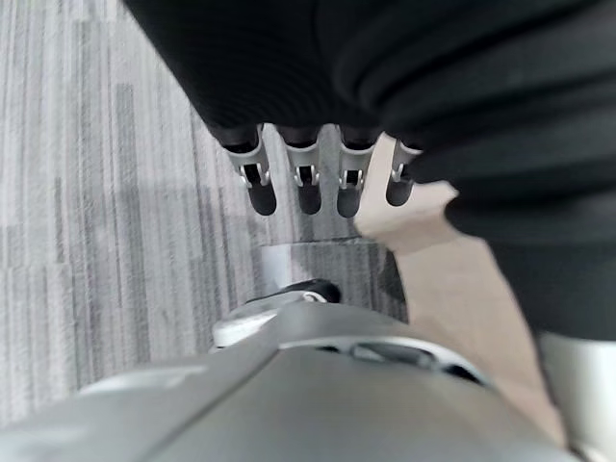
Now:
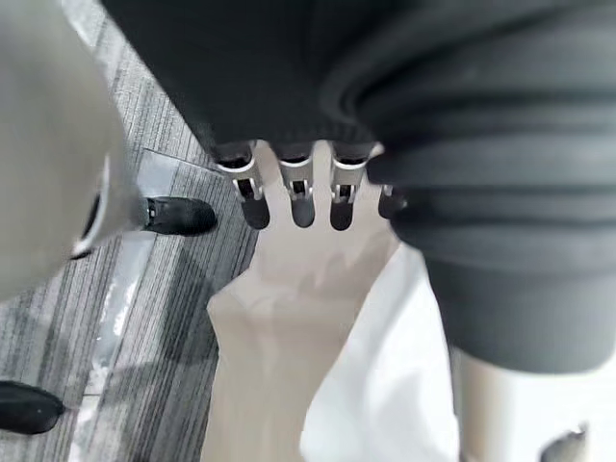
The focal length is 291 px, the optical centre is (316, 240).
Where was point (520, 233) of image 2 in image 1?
moved
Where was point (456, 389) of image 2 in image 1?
on the gripper
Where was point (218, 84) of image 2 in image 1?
on the gripper
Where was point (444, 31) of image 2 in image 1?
on the gripper
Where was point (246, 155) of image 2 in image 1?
on the gripper
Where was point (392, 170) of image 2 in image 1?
on the gripper
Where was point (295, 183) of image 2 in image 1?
on the gripper
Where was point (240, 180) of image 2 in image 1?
on the gripper
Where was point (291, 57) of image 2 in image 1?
on the gripper
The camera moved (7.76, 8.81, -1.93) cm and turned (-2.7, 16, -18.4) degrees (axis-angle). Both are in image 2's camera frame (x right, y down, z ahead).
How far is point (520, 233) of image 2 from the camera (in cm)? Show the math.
Match in image 1: it moved, so can't triangulate
Depth ≈ 5.4 cm
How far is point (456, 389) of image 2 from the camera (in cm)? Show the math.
Match in image 1: it moves with the camera, so can't triangulate
Depth ≈ 7.6 cm
